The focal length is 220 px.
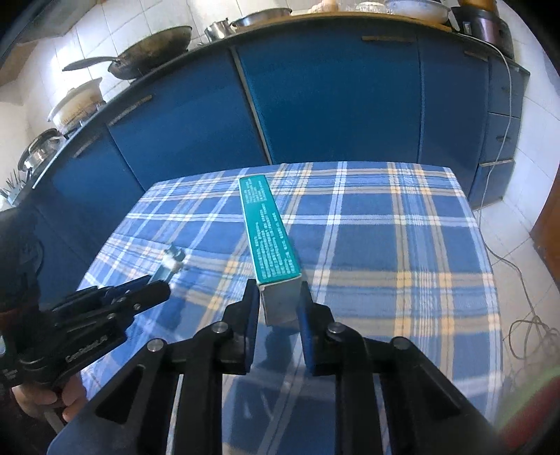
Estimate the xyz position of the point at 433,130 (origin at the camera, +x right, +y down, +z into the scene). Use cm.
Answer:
(47.8, -30.8, 47.6)

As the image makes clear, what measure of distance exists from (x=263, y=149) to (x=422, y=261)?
0.458 meters

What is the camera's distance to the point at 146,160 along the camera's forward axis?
479mm

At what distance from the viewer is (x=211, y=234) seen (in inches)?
9.54

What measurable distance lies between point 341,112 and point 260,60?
0.230m

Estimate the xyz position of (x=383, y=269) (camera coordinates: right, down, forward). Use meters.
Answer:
(0.085, 0.030, 0.155)

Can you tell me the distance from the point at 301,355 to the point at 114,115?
625 millimetres

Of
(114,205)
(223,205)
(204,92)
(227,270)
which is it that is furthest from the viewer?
(114,205)

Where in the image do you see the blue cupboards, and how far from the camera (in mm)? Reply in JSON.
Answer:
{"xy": [333, 98], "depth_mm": 424}

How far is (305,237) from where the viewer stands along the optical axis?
0.660 ft

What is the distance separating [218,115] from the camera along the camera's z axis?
17.08 inches

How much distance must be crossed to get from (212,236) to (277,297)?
0.159 m

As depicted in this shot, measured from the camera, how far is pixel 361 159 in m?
0.547

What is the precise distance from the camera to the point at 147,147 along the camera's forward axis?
17.96 inches

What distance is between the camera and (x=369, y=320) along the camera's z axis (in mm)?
131

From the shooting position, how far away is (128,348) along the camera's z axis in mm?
158

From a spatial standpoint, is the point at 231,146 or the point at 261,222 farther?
the point at 231,146

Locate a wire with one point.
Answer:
(517,268)

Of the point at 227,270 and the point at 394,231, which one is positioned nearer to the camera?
the point at 394,231
